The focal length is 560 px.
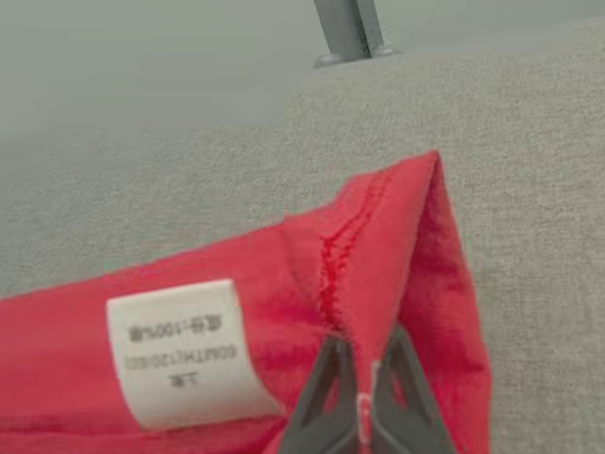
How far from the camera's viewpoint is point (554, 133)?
0.700 ft

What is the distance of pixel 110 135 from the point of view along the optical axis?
0.357m

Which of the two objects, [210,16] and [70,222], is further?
[210,16]

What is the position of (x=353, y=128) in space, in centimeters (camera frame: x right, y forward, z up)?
(2.4, 26.4, 4.5)

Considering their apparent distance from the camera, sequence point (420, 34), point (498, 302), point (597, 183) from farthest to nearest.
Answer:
point (420, 34) → point (597, 183) → point (498, 302)

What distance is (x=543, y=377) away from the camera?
0.443ft

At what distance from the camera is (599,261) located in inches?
6.20

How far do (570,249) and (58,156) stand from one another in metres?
0.305

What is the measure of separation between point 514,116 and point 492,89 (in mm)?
29

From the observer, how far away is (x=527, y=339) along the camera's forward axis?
0.476ft

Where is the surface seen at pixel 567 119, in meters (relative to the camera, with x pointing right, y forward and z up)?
(0.105, 0.218, 0.043)

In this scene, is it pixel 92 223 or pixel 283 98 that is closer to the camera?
pixel 92 223

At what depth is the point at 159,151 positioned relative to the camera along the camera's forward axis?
312 millimetres

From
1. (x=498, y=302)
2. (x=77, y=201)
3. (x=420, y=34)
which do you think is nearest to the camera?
(x=498, y=302)

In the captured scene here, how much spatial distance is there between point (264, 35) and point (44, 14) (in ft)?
0.923

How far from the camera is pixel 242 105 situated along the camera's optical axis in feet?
1.090

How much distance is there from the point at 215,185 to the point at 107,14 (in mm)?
556

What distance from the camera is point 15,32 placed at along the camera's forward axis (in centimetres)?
77.6

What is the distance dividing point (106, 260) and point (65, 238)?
0.136ft

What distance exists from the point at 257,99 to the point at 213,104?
0.031m

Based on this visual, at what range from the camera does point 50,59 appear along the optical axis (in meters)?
0.791

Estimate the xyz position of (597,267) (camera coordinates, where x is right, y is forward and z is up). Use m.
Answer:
(0.087, 0.156, -0.012)

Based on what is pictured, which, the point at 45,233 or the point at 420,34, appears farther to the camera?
the point at 420,34
